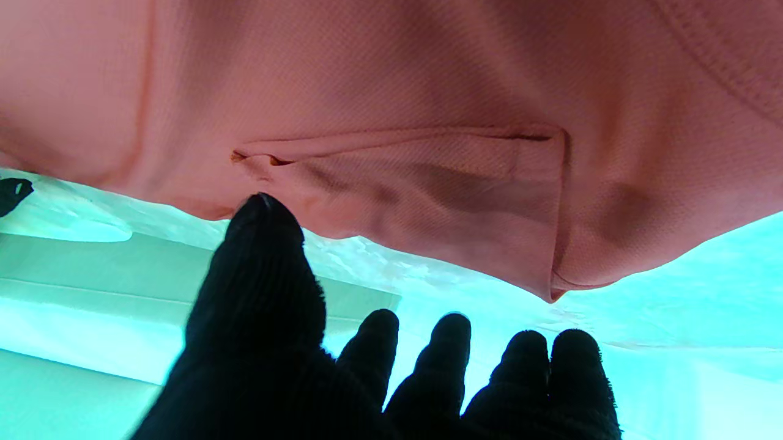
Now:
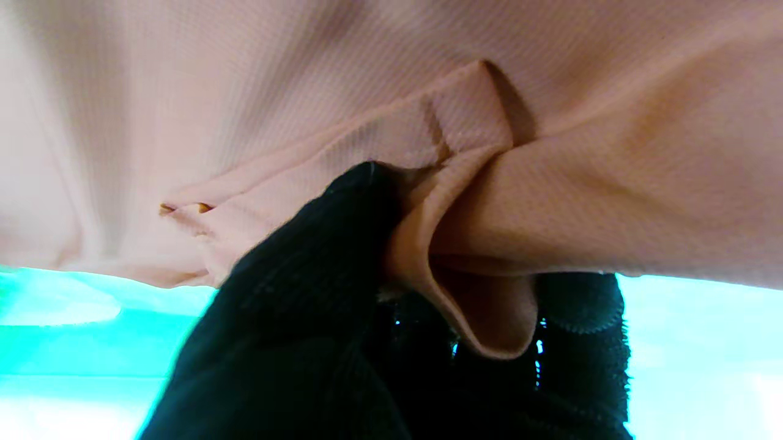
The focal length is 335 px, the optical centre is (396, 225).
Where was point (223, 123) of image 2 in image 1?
[309, 90]
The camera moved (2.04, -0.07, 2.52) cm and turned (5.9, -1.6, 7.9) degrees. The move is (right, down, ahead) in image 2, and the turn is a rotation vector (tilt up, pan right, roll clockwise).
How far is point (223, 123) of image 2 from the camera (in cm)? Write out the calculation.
In image 1: (309, 90)
Lens distortion: small
Corrected for the turn = (309, 90) rotated by (-5.9, 1.6, -7.9) degrees = (307, 141)
Parallax in x = 307 - 223 = 84 px
Pixels from centre = 307 - 396 = -89 px
Depth = (focal length * move right - pixels from centre * move ahead) / parallax = (335 * 2.04 - (-89) * 2.52) / 84 = (683.4 - (-224.28)) / 84 = 907.68 / 84 = 10.8 cm
